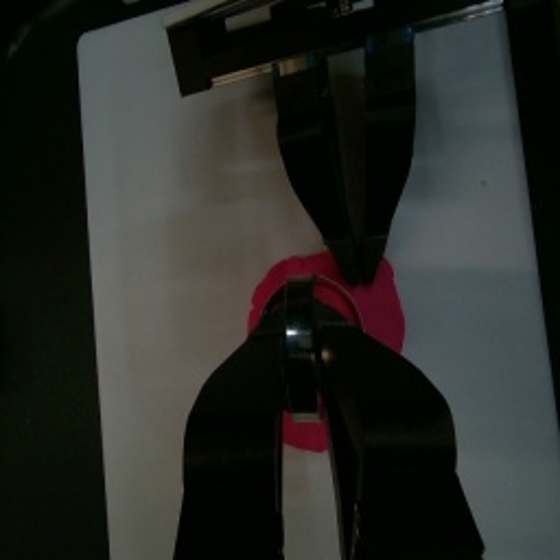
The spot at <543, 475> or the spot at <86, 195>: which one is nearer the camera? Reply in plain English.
Should be the spot at <543, 475>.

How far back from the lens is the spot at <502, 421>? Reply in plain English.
7.5 inches.

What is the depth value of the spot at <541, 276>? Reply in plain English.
Roughly 7.5 inches.

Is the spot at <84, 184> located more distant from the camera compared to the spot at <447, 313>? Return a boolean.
True

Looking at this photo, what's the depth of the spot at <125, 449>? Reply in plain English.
That's 9.0 inches.

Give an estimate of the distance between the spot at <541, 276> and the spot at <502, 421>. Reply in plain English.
2.6 inches

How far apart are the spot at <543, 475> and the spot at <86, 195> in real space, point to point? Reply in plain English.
roughly 12.3 inches

